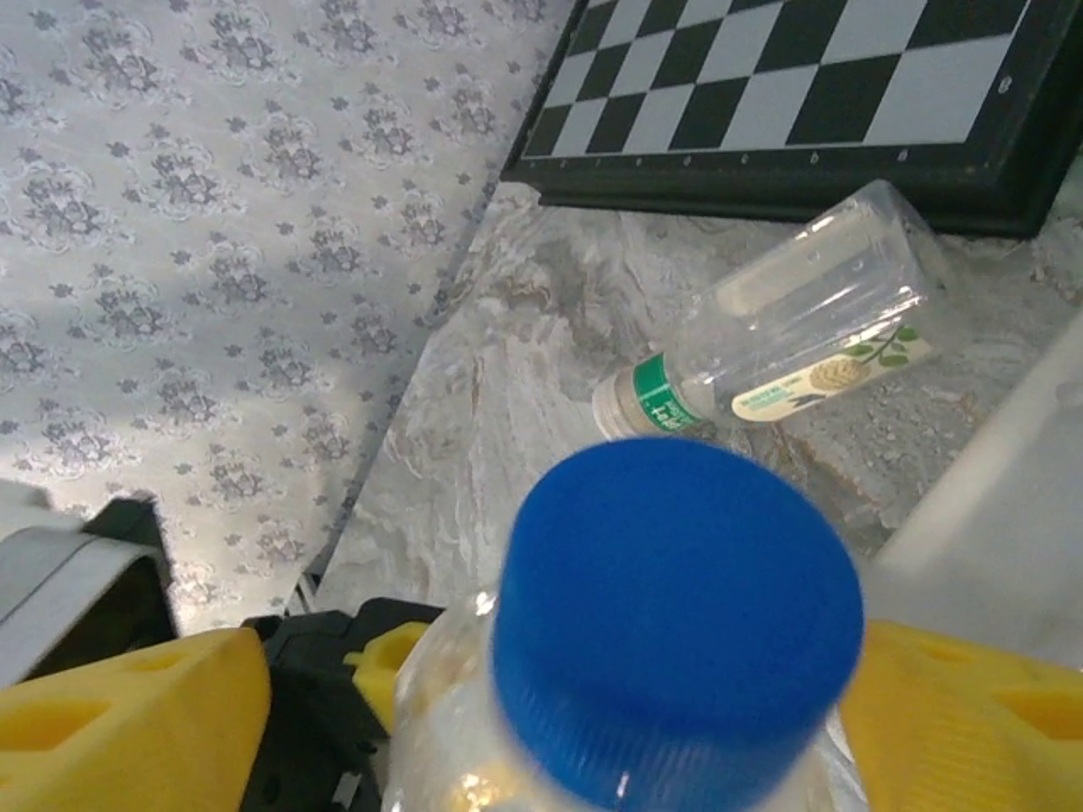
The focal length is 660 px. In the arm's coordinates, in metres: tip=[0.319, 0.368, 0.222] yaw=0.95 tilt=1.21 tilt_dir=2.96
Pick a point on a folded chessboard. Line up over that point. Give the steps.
Folded chessboard: at (813, 85)
Going straight down, the gripper lands at: (1026, 738)
Error right in the picture ≈ 0.026 m (as if seen from straight overhead; perspective puts the point's pixel left of the landing spot)
Error up in the picture ≈ 0.259 m
Picture right, in the arm's axes = (cos(yaw), sin(yaw)) = (cos(0.95), sin(0.95)) = (0.582, 0.813)
Picture up, in the arm's axes = (-sin(yaw), cos(yaw)) = (-0.813, 0.582)
Move = error right * picture right + error up * picture up = 0.026 * (0.582, 0.813) + 0.259 * (-0.813, 0.582) = (-0.195, 0.172) m
New position = tip + move = (0.319, 0.368) + (-0.195, 0.172) = (0.124, 0.540) m
Distance to move = sqrt((-0.195)^2 + 0.172^2) = 0.260 m
Already lined up (within 0.02 m)? 0.260 >= 0.02, so no
